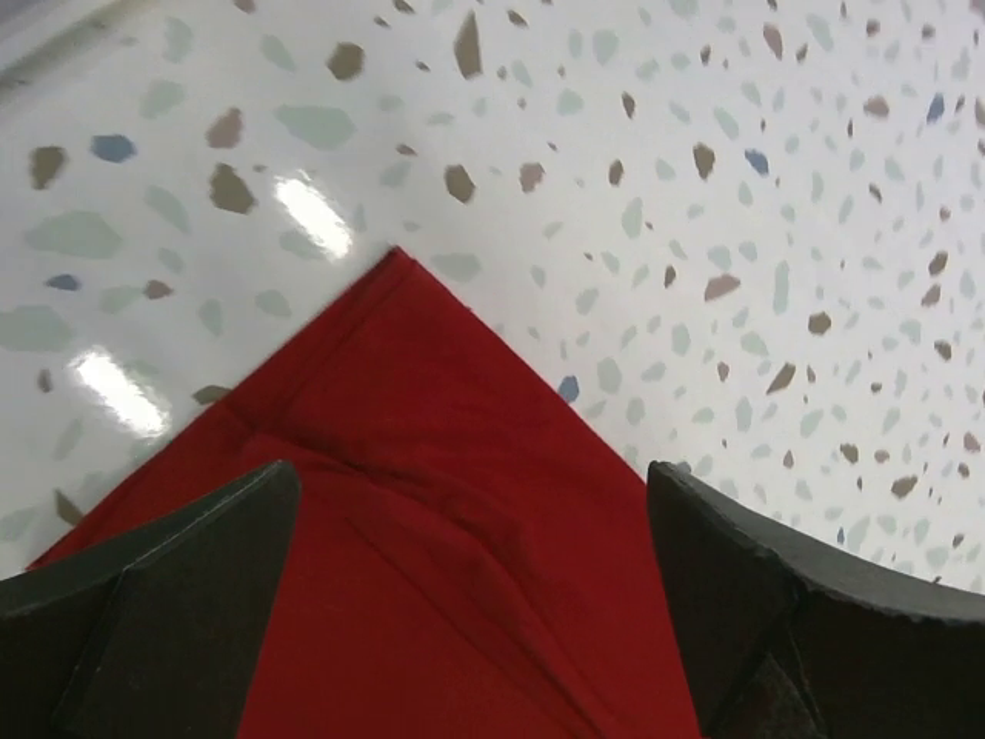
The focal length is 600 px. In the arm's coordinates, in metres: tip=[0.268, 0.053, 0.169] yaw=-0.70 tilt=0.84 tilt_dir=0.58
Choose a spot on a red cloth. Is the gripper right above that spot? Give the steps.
Red cloth: at (470, 593)
Spot straight below the gripper: (386, 409)
Offset right in the image ≈ 0.042 m
Offset up in the image ≈ -0.097 m
Image right, in the arm's axes = (cos(yaw), sin(yaw)) = (cos(-0.70), sin(-0.70)) = (0.765, -0.644)
Image up, in the arm's axes = (-sin(yaw), cos(yaw)) = (0.644, 0.765)
Move = offset right · image right + offset up · image up = 0.042 · (0.765, -0.644) + (-0.097) · (0.644, 0.765) = (-0.030, -0.101) m
Goal = tip + move = (0.268, 0.053) + (-0.030, -0.101) = (0.238, -0.048) m
Distance to move = √((-0.030)² + (-0.101)²) = 0.105 m
Lined up (within 0.02 m)? 0.105 ≥ 0.02, so no
